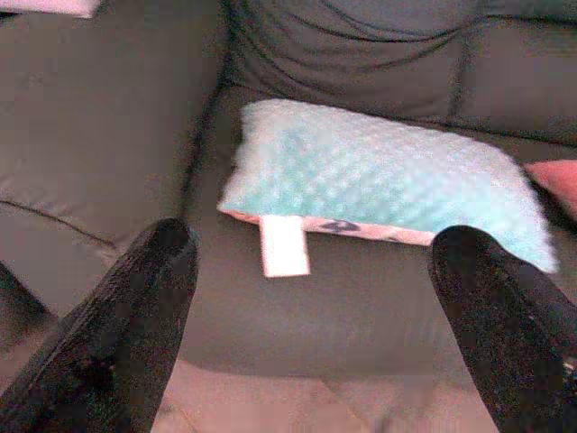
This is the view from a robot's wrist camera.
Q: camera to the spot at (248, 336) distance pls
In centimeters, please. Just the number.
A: 43.3
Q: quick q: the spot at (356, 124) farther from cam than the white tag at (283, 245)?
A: Yes
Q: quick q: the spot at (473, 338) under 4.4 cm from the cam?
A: No
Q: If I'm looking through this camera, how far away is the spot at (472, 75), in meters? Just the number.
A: 0.803
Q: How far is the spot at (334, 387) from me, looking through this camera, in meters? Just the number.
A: 0.787
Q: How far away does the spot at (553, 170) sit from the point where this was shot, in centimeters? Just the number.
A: 63.6
